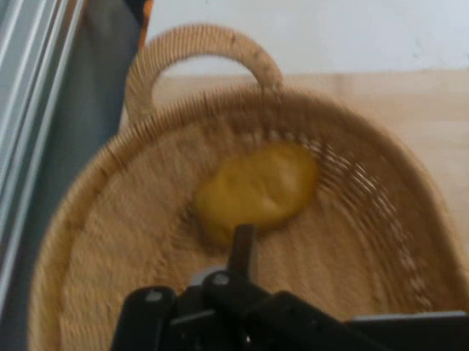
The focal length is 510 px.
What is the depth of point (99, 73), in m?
0.84
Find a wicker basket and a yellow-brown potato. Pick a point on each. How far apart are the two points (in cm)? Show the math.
Wicker basket: pixel (371, 248), depth ≈ 36.1 cm
Yellow-brown potato: pixel (261, 187), depth ≈ 35.0 cm
Difference across the image ≈ 8.8 cm
Depth difference = 36.1 − 35.0 = 1.1 cm
Distance = √(difference across the image² + depth difference²) = √(8.8² + 1.1²) = 8.9 cm
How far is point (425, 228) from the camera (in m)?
0.32
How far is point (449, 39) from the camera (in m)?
0.45
